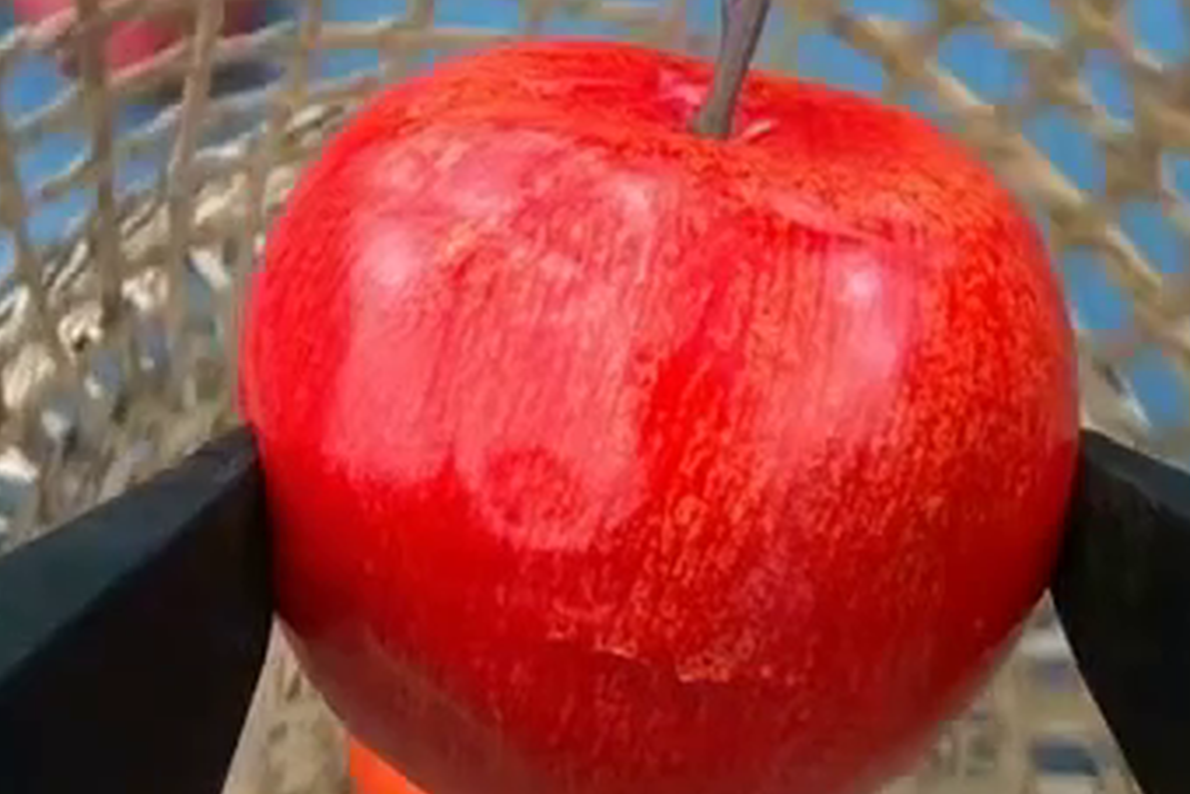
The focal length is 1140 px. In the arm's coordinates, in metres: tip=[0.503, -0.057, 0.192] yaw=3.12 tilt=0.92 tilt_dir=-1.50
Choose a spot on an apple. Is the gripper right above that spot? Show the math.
Apple: at (659, 445)
Going straight down, the gripper lands at: (658, 495)
Offset right in the image: about 0.001 m
Offset up in the image: about -0.007 m, ignoring height (the point only appears above the landing spot because of the viewpoint)
Image right, in the arm's axes = (cos(yaw), sin(yaw)) = (cos(3.12), sin(3.12)) = (-1.000, 0.022)
Image up, in the arm's axes = (-sin(yaw), cos(yaw)) = (-0.022, -1.000)
Move = offset right * image right + offset up * image up = 0.001 * (-1.000, 0.022) + (-0.007) * (-0.022, -1.000) = (-0.001, 0.007) m
Goal = tip + move = (0.503, -0.057) + (-0.001, 0.007) = (0.502, -0.050) m
Distance to move = sqrt((-0.001)^2 + 0.007^2) = 0.007 m
Lined up (within 0.02 m)? 0.007 < 0.02, so yes
